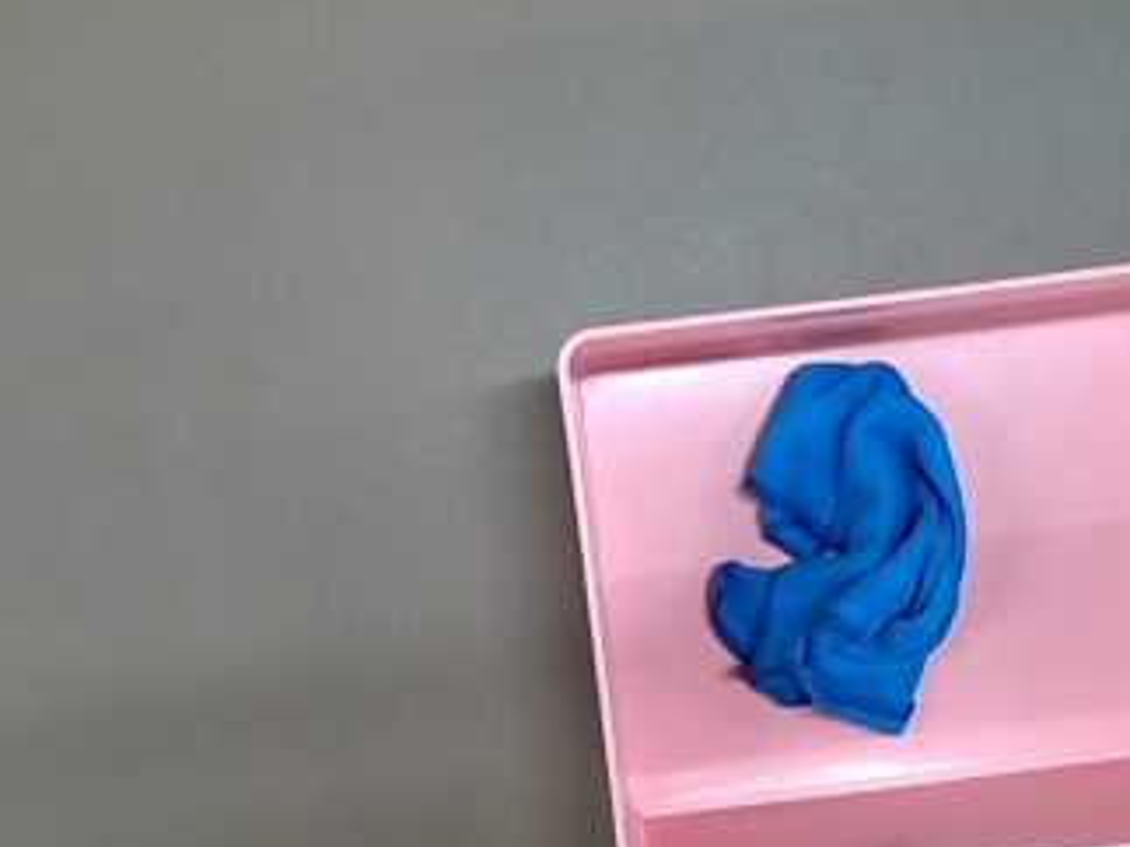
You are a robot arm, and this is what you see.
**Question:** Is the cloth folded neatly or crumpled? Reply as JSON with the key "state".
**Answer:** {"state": "crumpled"}

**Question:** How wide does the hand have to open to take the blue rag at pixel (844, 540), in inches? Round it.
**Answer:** ~4 in

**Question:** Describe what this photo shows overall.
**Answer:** A blue cloth lies inside a shallow pink tray with raised edges. The tray sits on a plain grey surface and runs out of the picture at the right and bottom.

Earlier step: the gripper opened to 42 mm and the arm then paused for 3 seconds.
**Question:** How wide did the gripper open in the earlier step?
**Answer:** The gripper opened to 42 mm.

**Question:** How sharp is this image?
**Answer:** The image is a little soft and grainy, but the main shapes are still clear.

